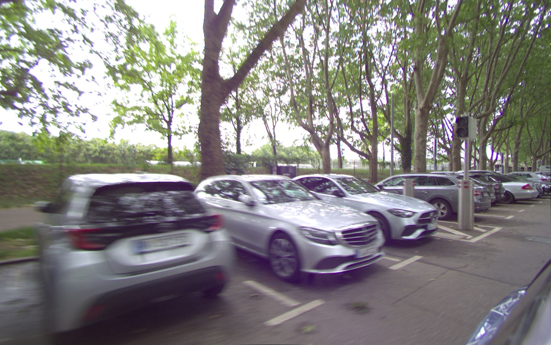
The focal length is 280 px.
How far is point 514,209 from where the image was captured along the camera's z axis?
36.0 feet

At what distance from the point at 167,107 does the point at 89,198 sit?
82.7 ft

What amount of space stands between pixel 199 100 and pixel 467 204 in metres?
8.55

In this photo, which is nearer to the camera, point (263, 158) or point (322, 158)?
point (263, 158)

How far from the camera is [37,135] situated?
884 inches

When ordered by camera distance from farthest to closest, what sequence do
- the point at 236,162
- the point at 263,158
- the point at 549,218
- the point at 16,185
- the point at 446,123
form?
1. the point at 446,123
2. the point at 263,158
3. the point at 236,162
4. the point at 16,185
5. the point at 549,218

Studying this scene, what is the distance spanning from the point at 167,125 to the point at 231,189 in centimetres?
2353

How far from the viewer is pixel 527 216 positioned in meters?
9.44

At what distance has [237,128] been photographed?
2781 centimetres

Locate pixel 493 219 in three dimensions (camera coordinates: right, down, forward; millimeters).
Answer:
(6827, 1492, 8772)

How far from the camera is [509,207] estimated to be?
38.2ft

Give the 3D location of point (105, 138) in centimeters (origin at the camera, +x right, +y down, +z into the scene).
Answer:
(-1453, -258, 2489)

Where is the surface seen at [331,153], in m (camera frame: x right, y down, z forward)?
(4.70, -1.16, 22.34)

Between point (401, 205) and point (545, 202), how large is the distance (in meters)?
12.8

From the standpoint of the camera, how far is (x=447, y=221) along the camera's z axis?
8.51 metres

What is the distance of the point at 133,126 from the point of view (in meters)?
28.4

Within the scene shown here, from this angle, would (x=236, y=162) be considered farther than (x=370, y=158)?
No

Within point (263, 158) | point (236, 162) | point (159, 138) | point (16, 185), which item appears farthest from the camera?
point (159, 138)

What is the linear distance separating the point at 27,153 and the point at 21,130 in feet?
10.1

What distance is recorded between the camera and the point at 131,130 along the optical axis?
93.2ft

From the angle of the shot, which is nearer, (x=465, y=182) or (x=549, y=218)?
(x=465, y=182)

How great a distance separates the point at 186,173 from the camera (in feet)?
11.8

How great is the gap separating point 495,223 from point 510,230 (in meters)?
1.06
